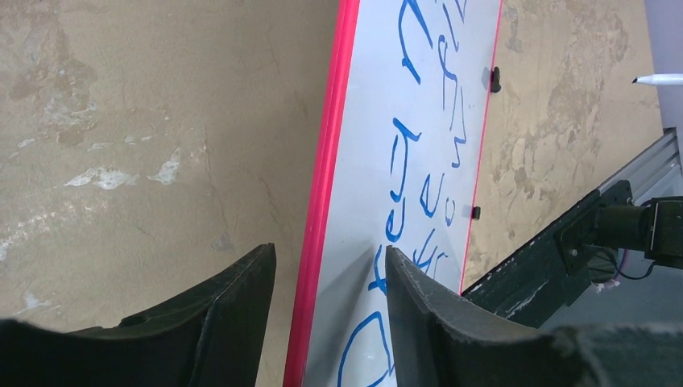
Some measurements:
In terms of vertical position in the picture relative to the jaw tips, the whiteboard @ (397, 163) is further up.
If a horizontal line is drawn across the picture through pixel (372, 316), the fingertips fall above it.
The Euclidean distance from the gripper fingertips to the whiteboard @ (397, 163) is 5.4cm.
